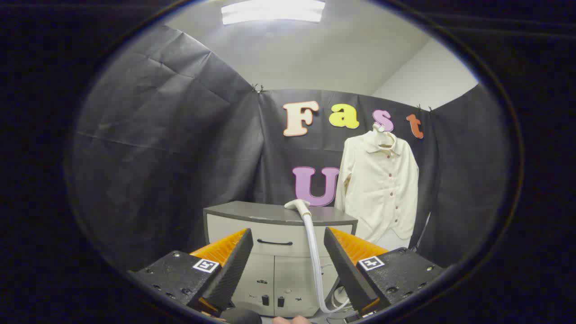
Question: is the surface at 269,112 closer than 50 cm to the camera
Reply YES or NO.
Answer: NO

Question: is the surface at 326,117 closer than 50 cm to the camera
Reply YES or NO.
Answer: NO

Question: is the surface at 281,202 closer than 200 cm to the camera
Reply YES or NO.
Answer: YES

Question: is the surface at 272,272 closer than 80 cm to the camera
Reply YES or NO.
Answer: YES

Question: is the surface at 249,146 closer than 67 cm to the camera
Reply YES or NO.
Answer: NO

Question: is the surface at 265,115 closer than 200 cm to the camera
Reply YES or NO.
Answer: YES

Question: What depth would a depth sensor at the camera report for the surface at 251,259, in cm?
Answer: 37.9 cm

